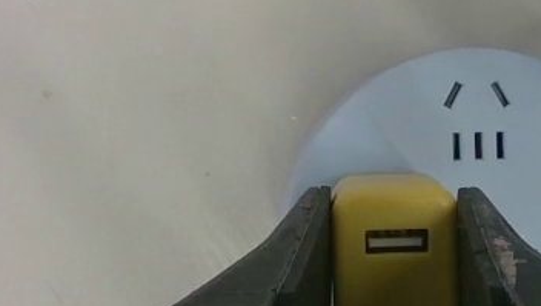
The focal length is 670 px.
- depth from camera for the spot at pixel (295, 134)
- 0.228 m
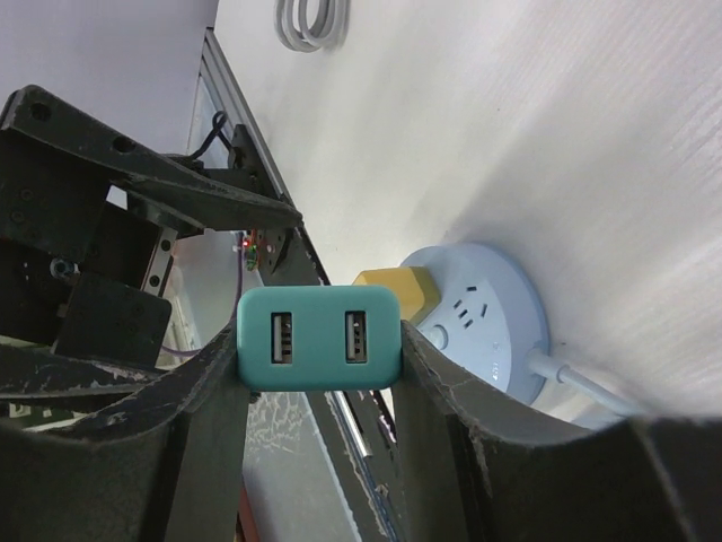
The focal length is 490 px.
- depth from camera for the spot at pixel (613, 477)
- 0.041 m
